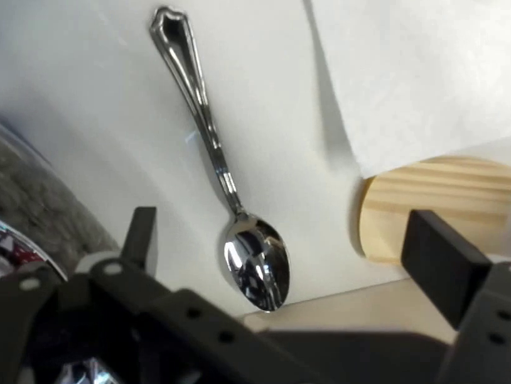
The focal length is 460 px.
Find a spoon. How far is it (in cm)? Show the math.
Location: (215, 148)
Edge pixels: (159, 8), (276, 310)
Apparent span = √((276 − 159)² + (310 − 8)²) = 324 px
Real span ≈ 17.7 cm
Distance from the camera = focal length × real span ÷ apparent span = 460 × 17.7 ÷ 324 = 25.1 cm
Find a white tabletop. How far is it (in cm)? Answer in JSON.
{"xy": [270, 107], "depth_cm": 22.8}
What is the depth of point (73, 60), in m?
0.234
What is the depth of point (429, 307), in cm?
23.9
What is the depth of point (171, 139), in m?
0.244
